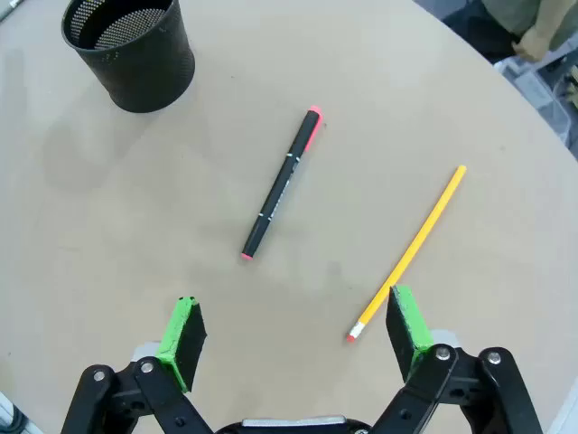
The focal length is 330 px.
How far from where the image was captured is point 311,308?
0.810 ft

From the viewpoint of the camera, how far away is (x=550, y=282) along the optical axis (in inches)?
11.21

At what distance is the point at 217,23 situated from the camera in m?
0.257

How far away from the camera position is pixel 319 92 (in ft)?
0.865

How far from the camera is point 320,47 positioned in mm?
268

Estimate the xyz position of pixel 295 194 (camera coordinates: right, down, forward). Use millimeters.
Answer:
(5, -23, 253)

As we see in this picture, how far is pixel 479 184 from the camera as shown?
0.278 meters

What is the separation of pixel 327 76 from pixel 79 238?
9.84 inches

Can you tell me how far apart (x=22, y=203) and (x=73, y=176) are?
0.200 feet

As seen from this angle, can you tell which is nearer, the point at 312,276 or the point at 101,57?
the point at 101,57

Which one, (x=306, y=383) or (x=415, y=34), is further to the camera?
(x=415, y=34)

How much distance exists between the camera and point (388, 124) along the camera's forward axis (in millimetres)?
270

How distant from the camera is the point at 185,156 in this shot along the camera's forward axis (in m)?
0.244

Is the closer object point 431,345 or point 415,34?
point 431,345

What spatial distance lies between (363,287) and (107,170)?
0.227m

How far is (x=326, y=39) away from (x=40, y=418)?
451 mm

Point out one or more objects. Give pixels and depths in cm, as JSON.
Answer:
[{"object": "pencil", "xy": [418, 244], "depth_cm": 26.0}, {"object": "holder", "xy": [130, 51], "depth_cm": 15.9}, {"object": "black pen", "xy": [281, 184], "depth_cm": 24.4}]

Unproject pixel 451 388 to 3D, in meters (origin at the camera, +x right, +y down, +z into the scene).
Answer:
(0.048, 0.049, 0.081)
